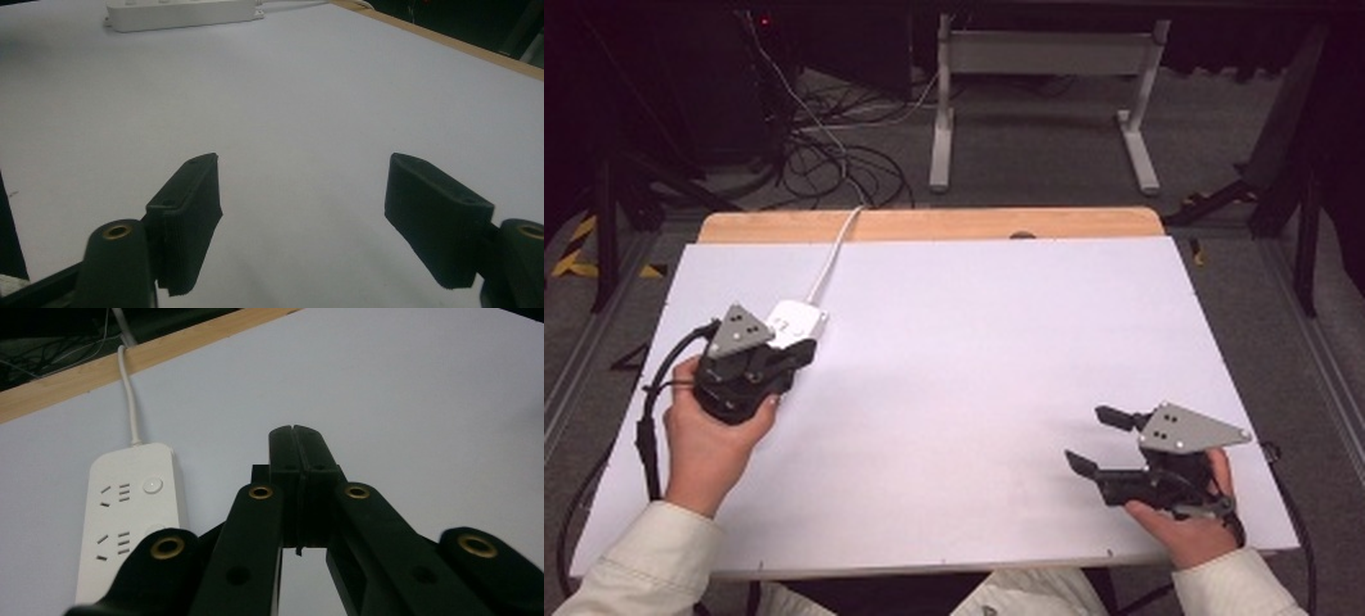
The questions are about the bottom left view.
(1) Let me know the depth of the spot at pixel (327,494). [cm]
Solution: 8.5 centimeters
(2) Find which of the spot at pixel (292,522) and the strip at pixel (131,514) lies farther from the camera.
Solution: The strip at pixel (131,514)
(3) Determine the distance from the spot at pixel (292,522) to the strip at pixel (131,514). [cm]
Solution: 16.4 centimeters
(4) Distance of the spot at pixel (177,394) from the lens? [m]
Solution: 0.337 meters
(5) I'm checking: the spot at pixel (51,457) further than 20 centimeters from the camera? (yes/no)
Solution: Yes
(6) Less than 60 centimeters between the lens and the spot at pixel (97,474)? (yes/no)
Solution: Yes
